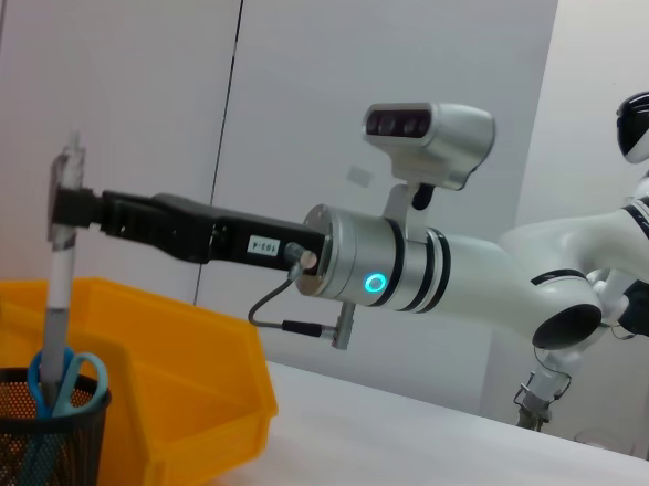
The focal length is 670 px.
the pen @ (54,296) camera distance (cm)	36.7
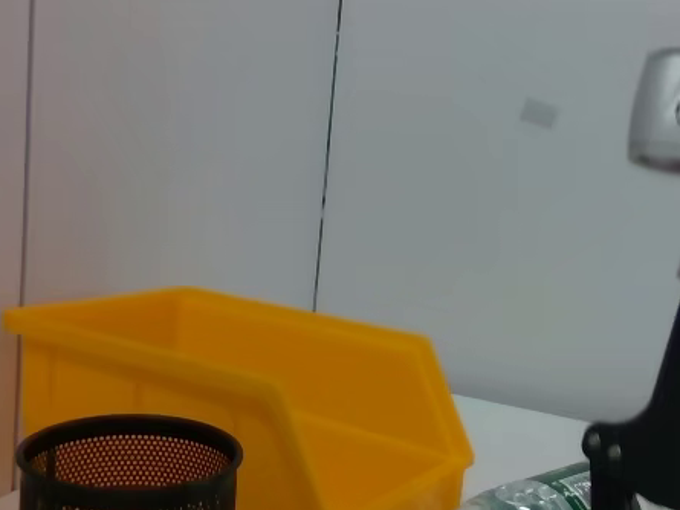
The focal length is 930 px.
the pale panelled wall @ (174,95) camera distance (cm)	63.4
